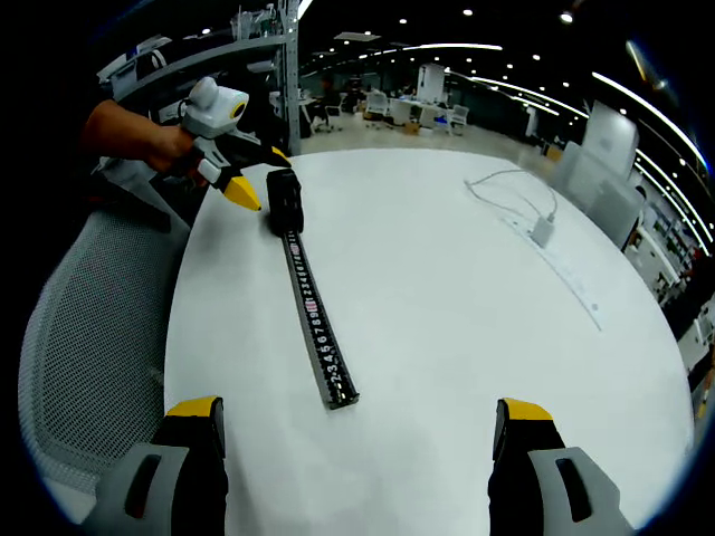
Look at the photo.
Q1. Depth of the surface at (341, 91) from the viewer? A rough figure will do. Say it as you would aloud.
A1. Three thousand six hundred eighty-five millimetres.

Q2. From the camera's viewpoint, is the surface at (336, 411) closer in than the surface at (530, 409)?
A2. No.

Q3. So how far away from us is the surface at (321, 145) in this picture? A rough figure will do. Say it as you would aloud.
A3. Two thousand eight hundred fifty-three millimetres.

